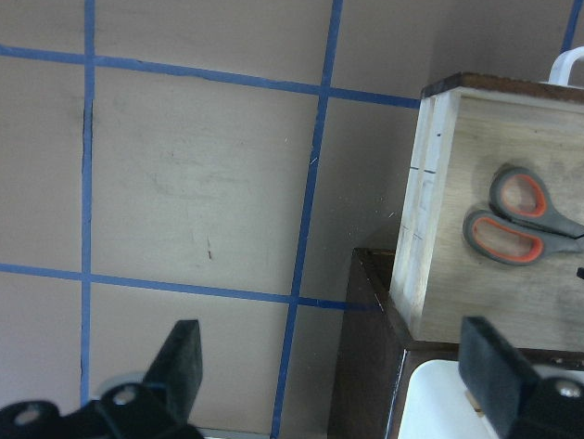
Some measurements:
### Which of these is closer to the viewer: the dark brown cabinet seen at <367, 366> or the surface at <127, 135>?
the dark brown cabinet seen at <367, 366>

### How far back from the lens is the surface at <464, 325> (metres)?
roughly 0.137 m

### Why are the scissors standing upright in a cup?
The scissors aren't in a cup; they're lying flat in an open drawer.

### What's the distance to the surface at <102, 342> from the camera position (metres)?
roughly 0.517 m

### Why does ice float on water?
Ice floats because it is less dense than liquid water.

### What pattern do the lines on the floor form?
Grid

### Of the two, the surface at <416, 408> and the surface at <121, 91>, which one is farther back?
the surface at <121, 91>

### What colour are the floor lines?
The lines on the floor are blue.

